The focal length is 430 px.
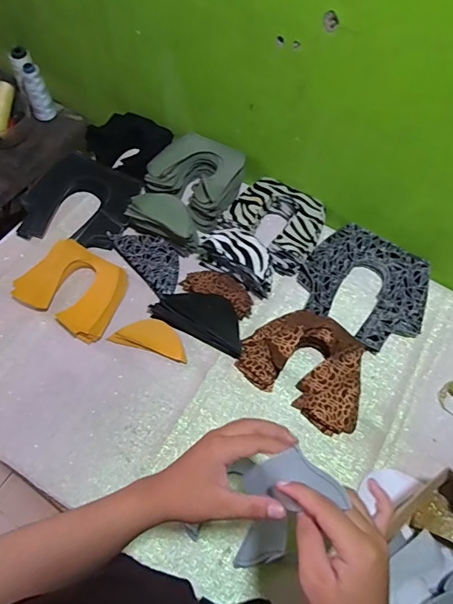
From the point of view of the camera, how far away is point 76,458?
23.15 inches

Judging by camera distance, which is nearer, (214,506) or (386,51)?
(214,506)

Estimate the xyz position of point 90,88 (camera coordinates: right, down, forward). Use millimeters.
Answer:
(-285, -448, 862)

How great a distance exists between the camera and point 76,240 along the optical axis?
2.401ft

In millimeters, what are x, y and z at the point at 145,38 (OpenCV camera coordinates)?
(-136, -442, 688)

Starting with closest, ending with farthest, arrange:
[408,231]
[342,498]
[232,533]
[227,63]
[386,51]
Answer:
[342,498] < [386,51] < [232,533] < [227,63] < [408,231]

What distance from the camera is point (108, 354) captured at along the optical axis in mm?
658

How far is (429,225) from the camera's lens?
66.3 cm

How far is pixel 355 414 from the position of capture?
2.037 ft

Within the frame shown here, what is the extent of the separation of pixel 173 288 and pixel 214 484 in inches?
14.36

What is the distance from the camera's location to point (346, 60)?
0.529m

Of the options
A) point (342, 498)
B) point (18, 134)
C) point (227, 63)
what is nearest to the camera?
point (342, 498)

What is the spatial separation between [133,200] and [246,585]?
0.553 m

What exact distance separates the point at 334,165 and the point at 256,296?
0.243 meters

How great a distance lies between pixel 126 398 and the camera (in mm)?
628

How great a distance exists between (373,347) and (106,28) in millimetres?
713

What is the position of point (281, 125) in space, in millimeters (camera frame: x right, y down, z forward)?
(87, -277, 661)

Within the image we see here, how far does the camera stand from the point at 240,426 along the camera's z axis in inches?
16.47

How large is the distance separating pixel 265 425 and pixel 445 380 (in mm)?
385

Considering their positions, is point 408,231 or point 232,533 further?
point 408,231

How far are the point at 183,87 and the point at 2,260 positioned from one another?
1.413ft

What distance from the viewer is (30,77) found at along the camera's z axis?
0.795 metres

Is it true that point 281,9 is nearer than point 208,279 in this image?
Yes
